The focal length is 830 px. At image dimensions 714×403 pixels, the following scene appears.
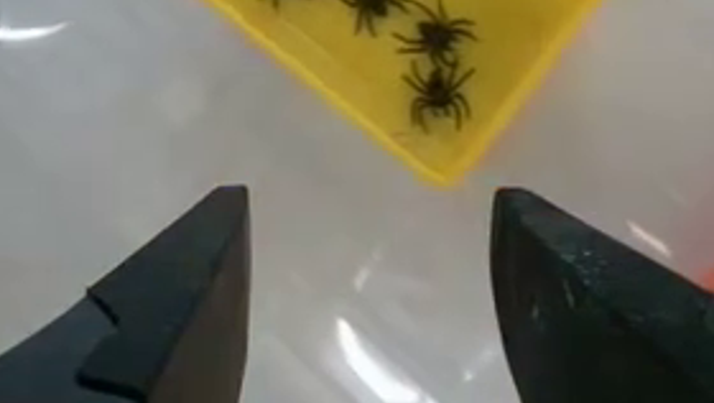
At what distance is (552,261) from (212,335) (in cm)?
3.6

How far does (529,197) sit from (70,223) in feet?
1.045

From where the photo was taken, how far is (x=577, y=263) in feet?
0.283

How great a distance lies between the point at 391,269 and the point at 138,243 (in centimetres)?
11.6

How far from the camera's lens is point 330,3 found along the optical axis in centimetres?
35.8

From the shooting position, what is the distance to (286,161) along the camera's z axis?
36.4cm

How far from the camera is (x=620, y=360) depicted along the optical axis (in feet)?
0.255

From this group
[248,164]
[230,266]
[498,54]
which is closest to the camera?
[230,266]

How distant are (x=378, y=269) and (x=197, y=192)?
3.47 inches

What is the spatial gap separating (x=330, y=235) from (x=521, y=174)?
0.275 ft

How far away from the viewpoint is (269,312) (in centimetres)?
36.3

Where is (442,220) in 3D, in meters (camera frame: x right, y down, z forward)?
(0.035, 0.007, 0.350)

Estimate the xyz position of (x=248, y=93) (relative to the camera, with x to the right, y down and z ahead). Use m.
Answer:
(-0.049, -0.049, 0.369)

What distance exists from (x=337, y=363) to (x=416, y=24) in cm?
14.6

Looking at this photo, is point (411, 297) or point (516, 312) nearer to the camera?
point (516, 312)

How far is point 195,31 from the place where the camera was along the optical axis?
1.232ft

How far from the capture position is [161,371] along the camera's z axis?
0.207ft

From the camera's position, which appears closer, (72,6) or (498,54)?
(498,54)

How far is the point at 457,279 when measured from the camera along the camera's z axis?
34.9cm

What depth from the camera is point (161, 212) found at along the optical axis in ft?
1.230

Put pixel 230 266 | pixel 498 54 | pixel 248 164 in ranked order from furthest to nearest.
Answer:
pixel 248 164 > pixel 498 54 > pixel 230 266

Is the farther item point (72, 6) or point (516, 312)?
point (72, 6)

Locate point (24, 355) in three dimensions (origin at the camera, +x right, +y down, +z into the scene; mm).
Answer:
(-26, 12, 65)
